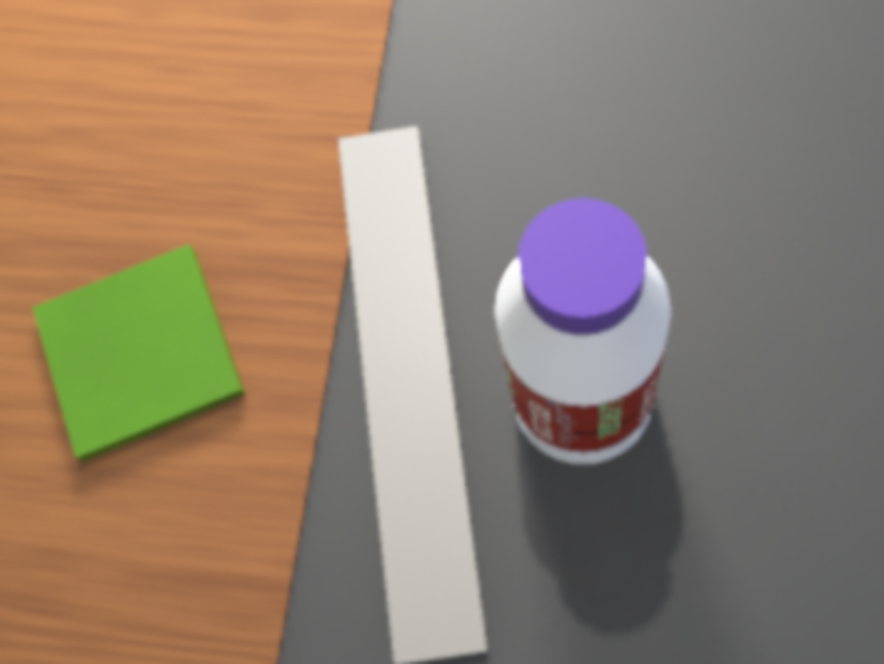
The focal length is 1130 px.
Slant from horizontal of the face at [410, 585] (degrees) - 0 degrees
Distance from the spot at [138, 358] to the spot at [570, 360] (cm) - 16.8 cm
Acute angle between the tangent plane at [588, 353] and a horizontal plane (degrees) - 66 degrees
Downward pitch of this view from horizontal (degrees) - 69 degrees
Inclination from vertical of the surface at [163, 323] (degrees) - 90 degrees
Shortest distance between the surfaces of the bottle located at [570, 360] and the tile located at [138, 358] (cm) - 8.9 cm
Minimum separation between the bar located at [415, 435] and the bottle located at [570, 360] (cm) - 1.9 cm
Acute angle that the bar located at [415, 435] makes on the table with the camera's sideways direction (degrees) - 83 degrees
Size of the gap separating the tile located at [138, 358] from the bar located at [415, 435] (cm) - 4.0 cm
